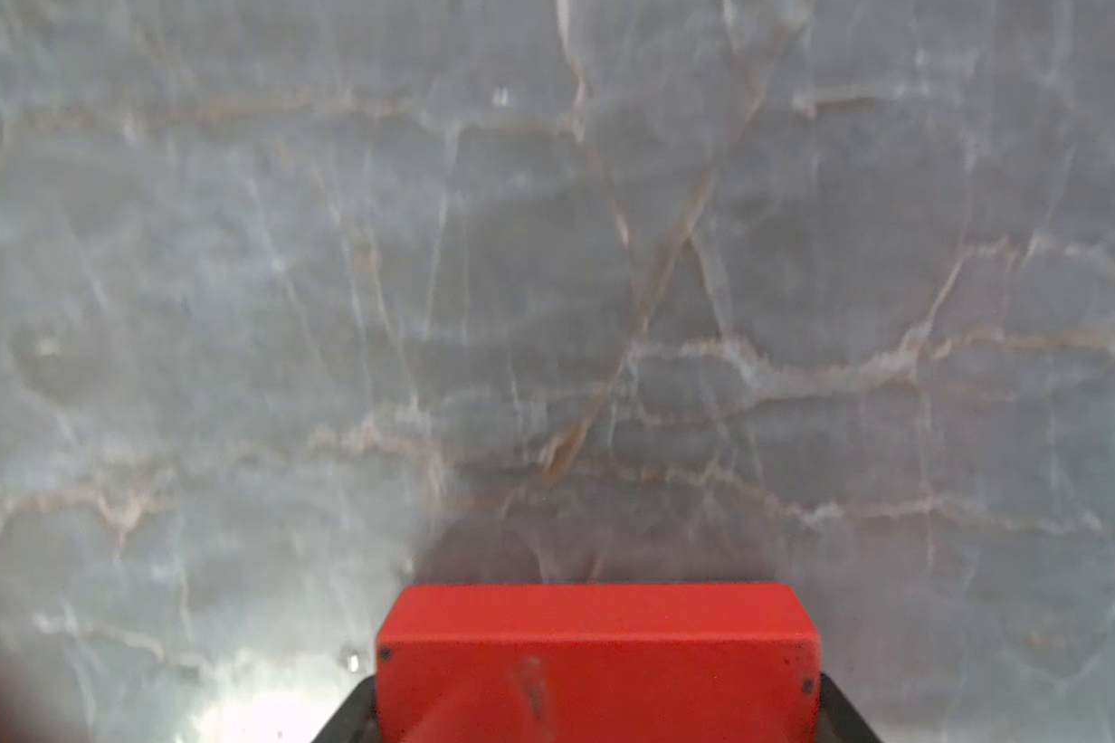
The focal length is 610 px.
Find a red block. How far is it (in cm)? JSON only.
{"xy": [611, 709], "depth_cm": 8.2}
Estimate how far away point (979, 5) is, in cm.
9.0
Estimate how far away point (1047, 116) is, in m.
0.092
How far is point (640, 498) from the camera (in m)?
0.097
